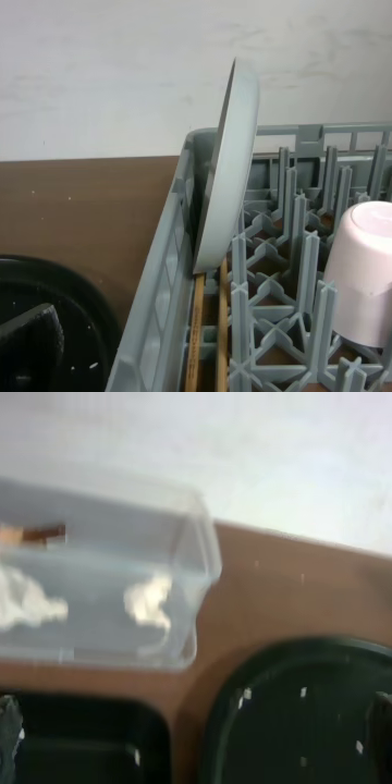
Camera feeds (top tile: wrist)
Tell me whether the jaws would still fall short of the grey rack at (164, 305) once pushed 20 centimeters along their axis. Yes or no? No
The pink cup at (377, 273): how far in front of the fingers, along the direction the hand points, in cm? About 11.0 centimeters.
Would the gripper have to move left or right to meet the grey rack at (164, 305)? Confirmed: left.
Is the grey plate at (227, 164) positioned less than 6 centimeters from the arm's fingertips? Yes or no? No
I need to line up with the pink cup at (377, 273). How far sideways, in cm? It's 9.4 centimeters to the right.
